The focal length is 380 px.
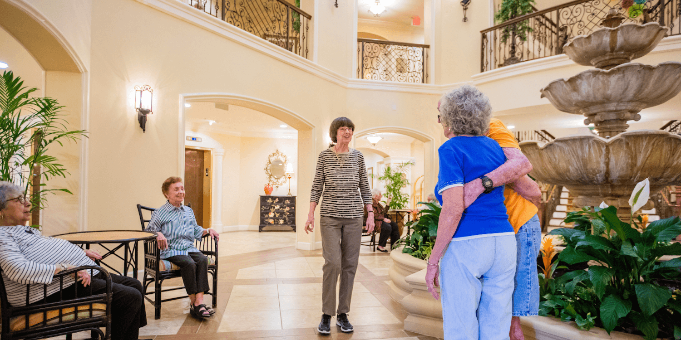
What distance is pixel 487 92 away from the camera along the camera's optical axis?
25.1 ft

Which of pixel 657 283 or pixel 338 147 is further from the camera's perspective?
pixel 338 147

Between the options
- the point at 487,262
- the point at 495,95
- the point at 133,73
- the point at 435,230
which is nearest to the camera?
the point at 487,262

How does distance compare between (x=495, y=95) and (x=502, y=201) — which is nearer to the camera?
(x=502, y=201)

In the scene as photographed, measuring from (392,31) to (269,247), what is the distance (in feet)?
24.9

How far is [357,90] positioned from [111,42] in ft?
15.3

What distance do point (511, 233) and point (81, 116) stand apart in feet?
13.2

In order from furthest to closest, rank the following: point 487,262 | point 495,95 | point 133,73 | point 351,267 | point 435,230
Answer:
point 495,95 → point 133,73 → point 435,230 → point 351,267 → point 487,262

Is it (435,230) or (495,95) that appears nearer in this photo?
(435,230)

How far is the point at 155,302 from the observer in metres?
3.11

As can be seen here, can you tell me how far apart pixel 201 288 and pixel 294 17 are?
5740mm

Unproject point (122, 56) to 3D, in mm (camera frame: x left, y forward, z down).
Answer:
(2386, 4176, -1244)

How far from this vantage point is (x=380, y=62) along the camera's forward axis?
7.94 m

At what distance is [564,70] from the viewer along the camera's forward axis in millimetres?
6617

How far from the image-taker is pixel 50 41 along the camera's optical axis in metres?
3.43

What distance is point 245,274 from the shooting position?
4.71 meters

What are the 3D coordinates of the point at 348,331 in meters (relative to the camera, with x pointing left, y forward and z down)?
(-0.06, 2.71, 1.15)

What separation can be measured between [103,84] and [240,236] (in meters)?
5.48

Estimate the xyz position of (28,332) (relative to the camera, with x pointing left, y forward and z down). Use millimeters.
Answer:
(1449, 1772, 758)

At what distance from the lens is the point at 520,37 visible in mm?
7395

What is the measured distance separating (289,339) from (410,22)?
10548 mm

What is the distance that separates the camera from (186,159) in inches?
372

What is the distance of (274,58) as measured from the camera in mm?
6117
